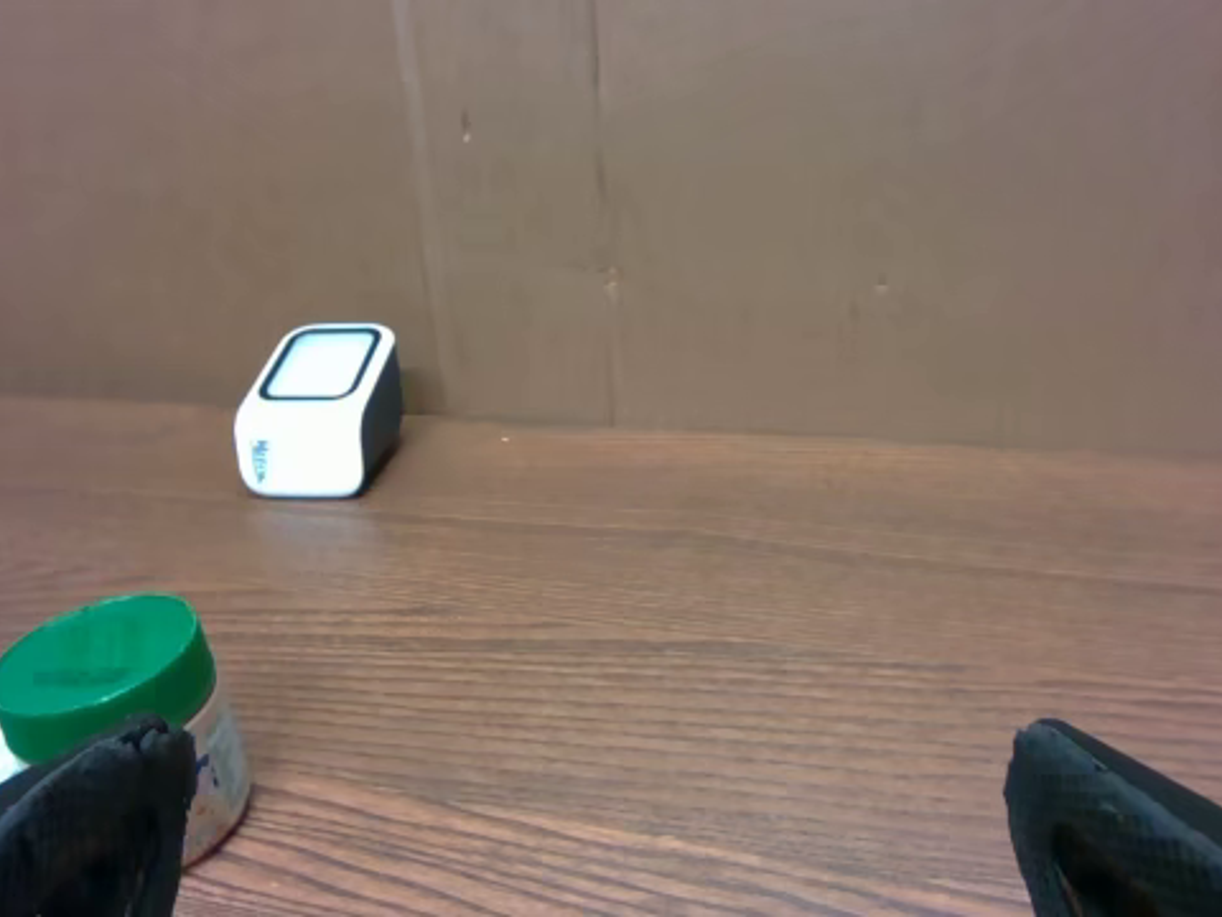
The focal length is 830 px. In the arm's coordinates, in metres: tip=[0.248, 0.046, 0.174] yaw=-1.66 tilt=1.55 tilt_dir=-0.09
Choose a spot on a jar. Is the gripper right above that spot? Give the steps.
Jar: pixel (110, 663)
Spot straight below the gripper: below the image
Offset right in the image: about -0.178 m
Offset up in the image: about 0.148 m
Image right, in the arm's axes = (cos(yaw), sin(yaw)) = (cos(-1.66), sin(-1.66)) = (-0.089, -0.996)
Image up, in the arm's axes = (-sin(yaw), cos(yaw)) = (0.996, -0.089)
Move = offset right * image right + offset up * image up = -0.178 * (-0.089, -0.996) + 0.148 * (0.996, -0.089) = (0.163, 0.164) m
Goal = tip + move = (0.248, 0.046) + (0.163, 0.164) = (0.411, 0.210) m
Length of the move = sqrt(0.163^2 + 0.164^2) = 0.231 m
Lined up (within 0.02 m)? 0.231 >= 0.02, so no
